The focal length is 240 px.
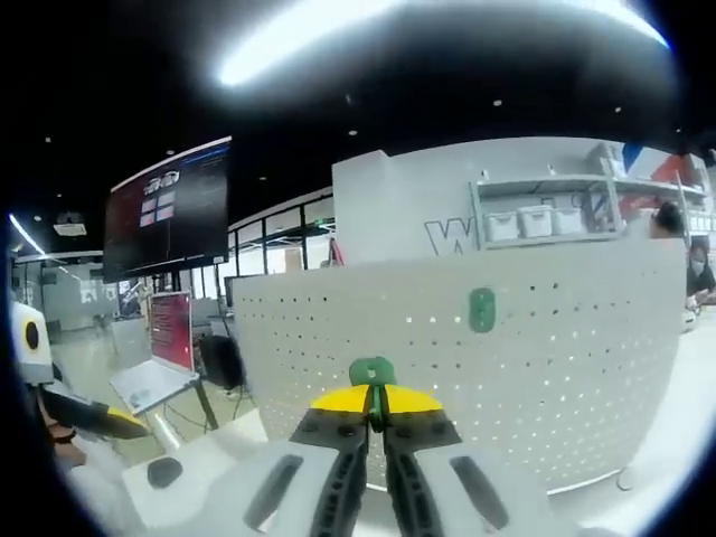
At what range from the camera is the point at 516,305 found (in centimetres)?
19.6

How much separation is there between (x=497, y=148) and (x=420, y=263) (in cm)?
286.4

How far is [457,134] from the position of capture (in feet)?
7.711

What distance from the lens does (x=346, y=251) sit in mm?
2892

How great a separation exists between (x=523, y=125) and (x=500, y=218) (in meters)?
1.468

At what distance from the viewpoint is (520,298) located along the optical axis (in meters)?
0.194

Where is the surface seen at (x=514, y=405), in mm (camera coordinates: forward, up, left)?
(195, -143, -155)

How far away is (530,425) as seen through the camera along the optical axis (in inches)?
7.28

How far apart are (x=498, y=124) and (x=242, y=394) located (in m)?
4.129

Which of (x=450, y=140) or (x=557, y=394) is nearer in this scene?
(x=557, y=394)

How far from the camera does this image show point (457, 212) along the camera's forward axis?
252.5cm

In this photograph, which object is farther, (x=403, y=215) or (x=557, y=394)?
(x=403, y=215)

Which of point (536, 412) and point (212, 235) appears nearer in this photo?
point (536, 412)

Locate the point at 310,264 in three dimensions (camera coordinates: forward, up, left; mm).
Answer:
(4042, 180, 1080)

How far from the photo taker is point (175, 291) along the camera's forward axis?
22.75 inches

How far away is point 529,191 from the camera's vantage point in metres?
1.957

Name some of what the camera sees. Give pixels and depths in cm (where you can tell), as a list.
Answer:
- white pegboard (559, 369): 17.4 cm
- green hook (371, 373)

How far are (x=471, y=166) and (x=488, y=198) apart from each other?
514mm
